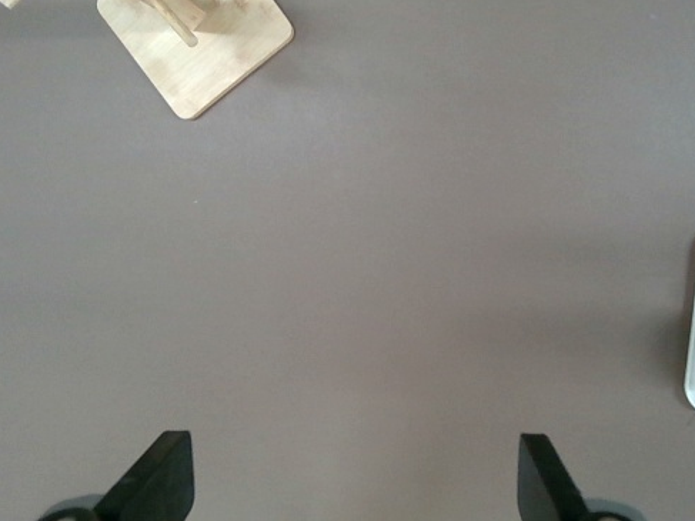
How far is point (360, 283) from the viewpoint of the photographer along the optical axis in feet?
2.093

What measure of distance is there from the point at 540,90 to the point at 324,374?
1.323 ft

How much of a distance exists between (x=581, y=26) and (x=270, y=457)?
609mm

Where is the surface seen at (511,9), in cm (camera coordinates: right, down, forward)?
(17.3, -26.6, 56.8)

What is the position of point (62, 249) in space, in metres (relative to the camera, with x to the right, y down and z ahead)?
(-0.337, -0.014, 0.680)

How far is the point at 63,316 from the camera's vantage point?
27.31 inches

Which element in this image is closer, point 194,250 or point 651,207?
point 651,207

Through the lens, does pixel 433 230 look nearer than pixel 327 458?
Yes

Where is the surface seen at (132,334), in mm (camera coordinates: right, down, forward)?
(-258, 89, 686)

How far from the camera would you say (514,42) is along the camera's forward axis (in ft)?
1.881

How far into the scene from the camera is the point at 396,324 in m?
0.640

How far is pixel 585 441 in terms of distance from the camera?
0.631 m

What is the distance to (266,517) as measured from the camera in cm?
70.2

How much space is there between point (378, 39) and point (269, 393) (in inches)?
16.77

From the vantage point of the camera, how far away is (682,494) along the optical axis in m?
0.626

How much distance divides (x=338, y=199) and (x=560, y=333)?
0.967 ft

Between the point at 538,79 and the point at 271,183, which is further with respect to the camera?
the point at 271,183

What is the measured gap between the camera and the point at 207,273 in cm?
66.1

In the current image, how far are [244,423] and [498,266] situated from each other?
0.359 meters

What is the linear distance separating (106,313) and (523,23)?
1.907 ft

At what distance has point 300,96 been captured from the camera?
0.613m
